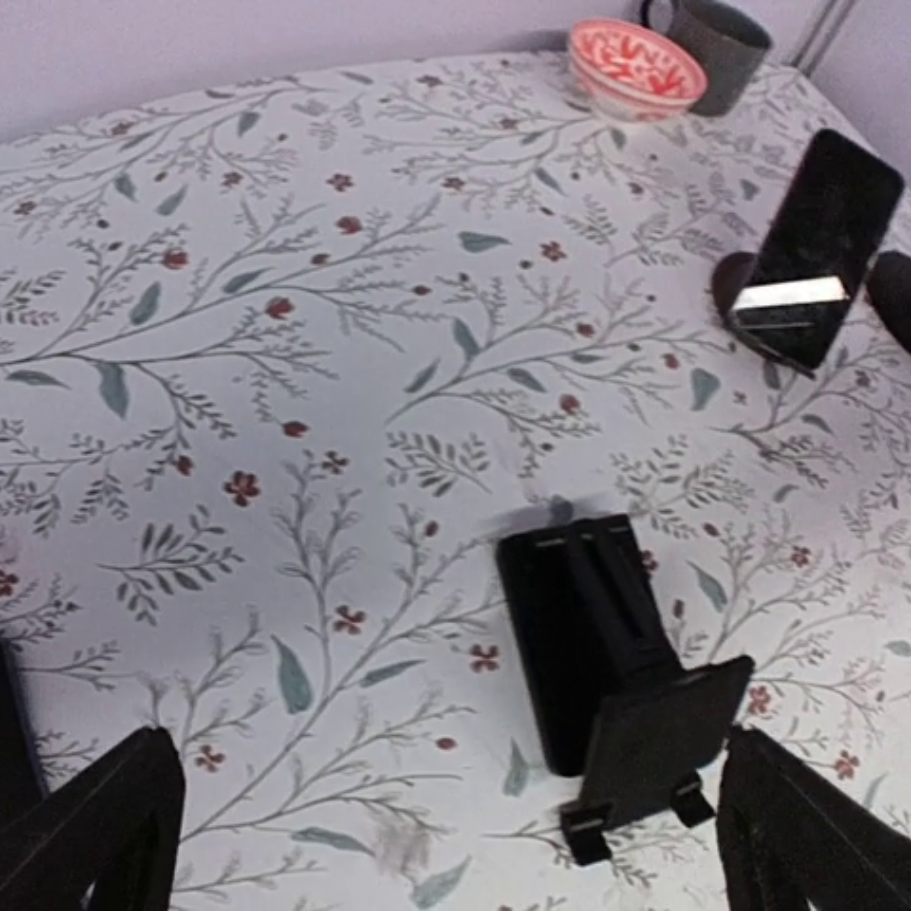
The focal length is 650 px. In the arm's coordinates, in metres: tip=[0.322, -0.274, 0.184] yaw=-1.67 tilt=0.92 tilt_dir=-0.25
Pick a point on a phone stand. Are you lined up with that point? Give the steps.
Phone stand: at (631, 722)
Spot straight below the gripper: (367, 755)
Offset right in the picture ≈ 0.085 m
Offset up in the picture ≈ 0.011 m
Picture right, in the arm's axes = (cos(yaw), sin(yaw)) = (cos(-1.67), sin(-1.67)) = (-0.099, -0.995)
Picture up, in the arm's axes = (-sin(yaw), cos(yaw)) = (0.995, -0.099)
Move = offset right × picture right + offset up × picture up = 0.085 × (-0.099, -0.995) + 0.011 × (0.995, -0.099) = (0.003, -0.086) m
Goal = tip + move = (0.322, -0.274) + (0.003, -0.086) = (0.325, -0.360) m
Distance to move = √(0.003² + (-0.086)²) = 0.086 m
Lined up (within 0.02 m)? 0.086 ≥ 0.02, so no
